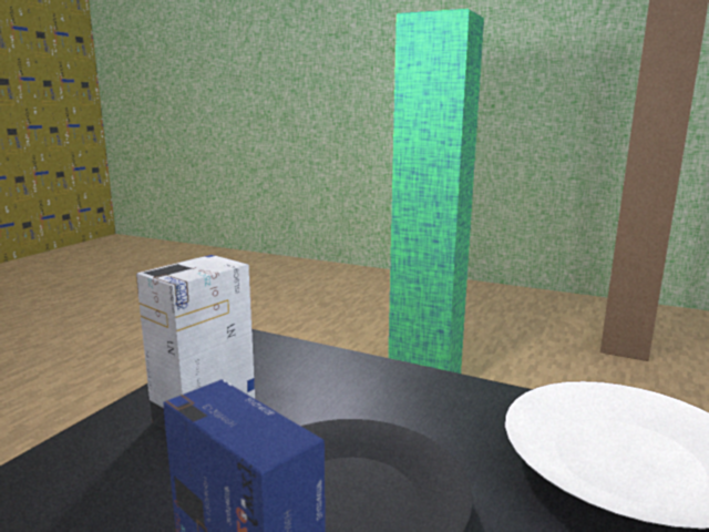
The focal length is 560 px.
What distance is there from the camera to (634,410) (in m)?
0.62

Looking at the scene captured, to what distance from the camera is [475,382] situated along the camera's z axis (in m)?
0.70

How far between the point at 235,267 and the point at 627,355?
6.615ft

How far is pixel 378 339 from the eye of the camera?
233.1 centimetres

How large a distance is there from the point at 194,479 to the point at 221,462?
3.8cm

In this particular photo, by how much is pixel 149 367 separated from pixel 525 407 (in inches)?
15.91

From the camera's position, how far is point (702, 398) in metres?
1.88

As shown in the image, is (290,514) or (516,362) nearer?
(290,514)

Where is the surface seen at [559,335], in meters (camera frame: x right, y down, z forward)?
(0.880, 0.297, 2.387)

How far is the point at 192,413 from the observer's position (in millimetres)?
296

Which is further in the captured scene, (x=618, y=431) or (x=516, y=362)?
(x=516, y=362)

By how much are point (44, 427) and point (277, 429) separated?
1.72 metres

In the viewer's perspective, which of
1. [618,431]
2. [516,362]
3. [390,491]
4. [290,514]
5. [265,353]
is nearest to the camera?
[290,514]

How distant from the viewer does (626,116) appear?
262.1 cm

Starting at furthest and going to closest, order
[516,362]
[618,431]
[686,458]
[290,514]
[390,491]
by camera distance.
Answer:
1. [516,362]
2. [618,431]
3. [686,458]
4. [390,491]
5. [290,514]

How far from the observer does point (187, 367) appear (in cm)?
55.2

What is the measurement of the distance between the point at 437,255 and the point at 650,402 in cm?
115.8

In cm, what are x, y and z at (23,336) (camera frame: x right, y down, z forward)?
(-139.0, 29.6, 234.2)

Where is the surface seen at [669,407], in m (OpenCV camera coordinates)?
(0.344, 0.154, 0.608)

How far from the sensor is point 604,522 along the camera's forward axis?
46.5cm

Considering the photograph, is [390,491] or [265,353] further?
[265,353]

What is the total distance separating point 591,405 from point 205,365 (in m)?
0.42

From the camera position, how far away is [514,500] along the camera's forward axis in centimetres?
49.1
